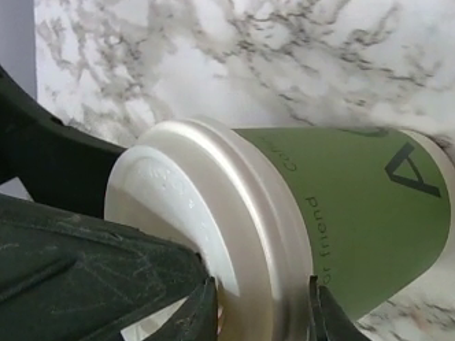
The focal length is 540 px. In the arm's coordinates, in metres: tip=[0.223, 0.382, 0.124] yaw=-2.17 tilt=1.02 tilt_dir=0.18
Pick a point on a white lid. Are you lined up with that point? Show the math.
White lid: pixel (195, 186)
Going straight down, the gripper lands at: (384, 261)
Gap right in the picture ≈ -0.009 m
Gap up in the picture ≈ 0.031 m
Picture right, in the arm's axes = (cos(yaw), sin(yaw)) = (cos(-2.17), sin(-2.17)) = (-0.564, -0.826)
Picture up, in the arm's axes = (-sin(yaw), cos(yaw)) = (0.826, -0.564)
Move = gap right × picture right + gap up × picture up = -0.009 × (-0.564, -0.826) + 0.031 × (0.826, -0.564) = (0.031, -0.010) m
Goal = tip + move = (0.223, 0.382) + (0.031, -0.010) = (0.254, 0.372) m
Length of the move = √(0.031² + (-0.010)²) = 0.033 m
Lined up (within 0.02 m)? 0.033 ≥ 0.02, so no
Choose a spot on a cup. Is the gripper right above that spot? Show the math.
Cup: pixel (351, 207)
Going straight down, the gripper lands at: (384, 261)
Gap right in the picture ≈ 0.003 m
Gap up in the picture ≈ 0.021 m
Picture right, in the arm's axes = (cos(yaw), sin(yaw)) = (cos(-2.17), sin(-2.17)) = (-0.564, -0.826)
Picture up, in the arm's axes = (-sin(yaw), cos(yaw)) = (0.826, -0.564)
Move = gap right × picture right + gap up × picture up = 0.003 × (-0.564, -0.826) + 0.021 × (0.826, -0.564) = (0.016, -0.014) m
Goal = tip + move = (0.223, 0.382) + (0.016, -0.014) = (0.239, 0.368) m
Length of the move = √(0.016² + (-0.014)²) = 0.021 m
Lined up (within 0.02 m)? 0.021 ≥ 0.02, so no
